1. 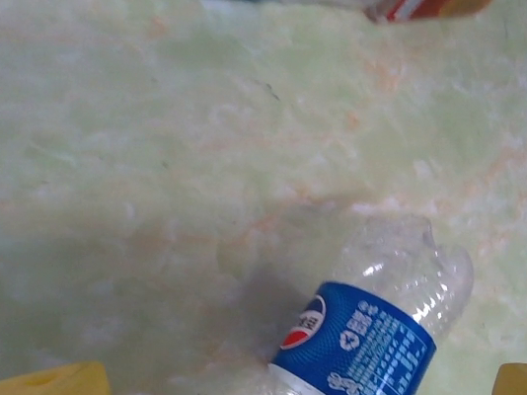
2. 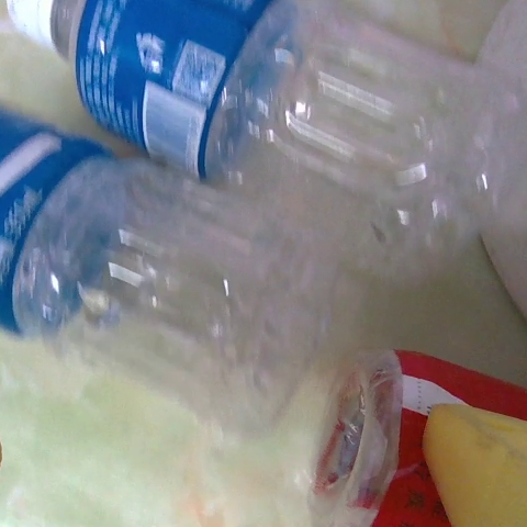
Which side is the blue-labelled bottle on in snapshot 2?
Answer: left
